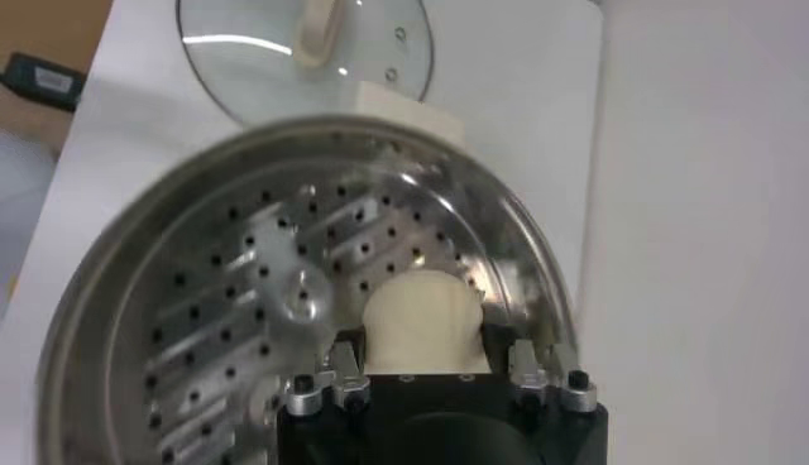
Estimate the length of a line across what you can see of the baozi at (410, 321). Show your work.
Real size ≈ 6.6 cm
Endpoints: (363, 323), (482, 320)
Size in pixels = √((482 − 363)² + (323 − 320)²) = 119 px
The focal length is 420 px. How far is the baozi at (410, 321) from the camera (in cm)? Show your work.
Depth = focal length × real size / size in pixels = 420 × 6.6 / 119 = 23.3 cm
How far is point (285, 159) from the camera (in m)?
0.29
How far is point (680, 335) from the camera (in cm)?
43.5
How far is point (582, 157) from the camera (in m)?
0.58
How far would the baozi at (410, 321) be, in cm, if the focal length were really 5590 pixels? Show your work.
Depth = focal length × real size / size in pixels = 5590 × 6.6 / 119 = 310.0 cm
